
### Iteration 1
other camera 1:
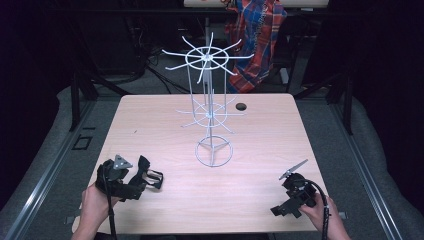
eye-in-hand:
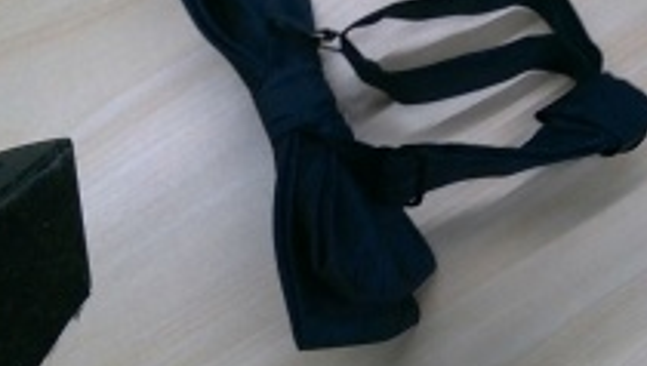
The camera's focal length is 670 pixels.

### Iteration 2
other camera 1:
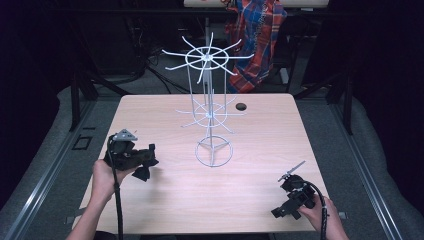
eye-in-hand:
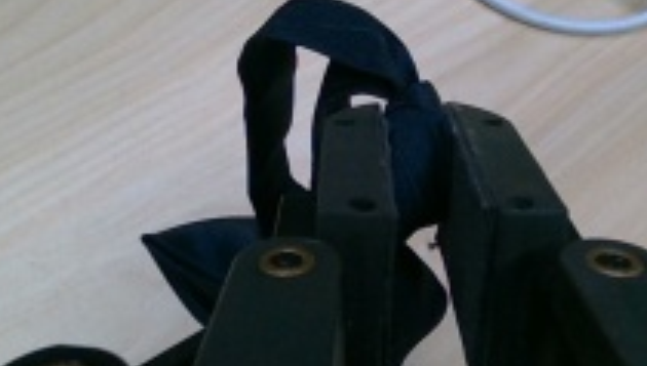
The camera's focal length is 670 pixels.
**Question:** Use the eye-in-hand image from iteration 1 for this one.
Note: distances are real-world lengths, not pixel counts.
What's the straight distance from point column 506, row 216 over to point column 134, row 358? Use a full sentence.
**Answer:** In the real scene, point column 506, row 216 and point column 134, row 358 are separated by 11cm, point to point.

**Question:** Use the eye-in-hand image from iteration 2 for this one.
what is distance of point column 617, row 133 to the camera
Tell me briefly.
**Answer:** Measured from the camera, point column 617, row 133 is 26cm away.

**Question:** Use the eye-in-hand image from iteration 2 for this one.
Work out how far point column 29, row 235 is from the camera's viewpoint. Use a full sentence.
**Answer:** The range from the camera to point column 29, row 235 is 24cm.

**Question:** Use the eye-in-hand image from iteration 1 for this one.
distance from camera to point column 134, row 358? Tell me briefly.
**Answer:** Point column 134, row 358 sits 18cm from the camera.

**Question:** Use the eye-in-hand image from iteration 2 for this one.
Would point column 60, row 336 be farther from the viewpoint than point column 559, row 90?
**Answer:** No.

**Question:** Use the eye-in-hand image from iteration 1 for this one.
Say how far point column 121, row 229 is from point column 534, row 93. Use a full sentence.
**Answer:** The vector from point column 121, row 229 to point column 534, row 93 has a length of 12cm.

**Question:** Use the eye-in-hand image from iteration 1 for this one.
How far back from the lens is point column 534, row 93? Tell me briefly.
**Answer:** Point column 534, row 93 is at a depth of 18cm.

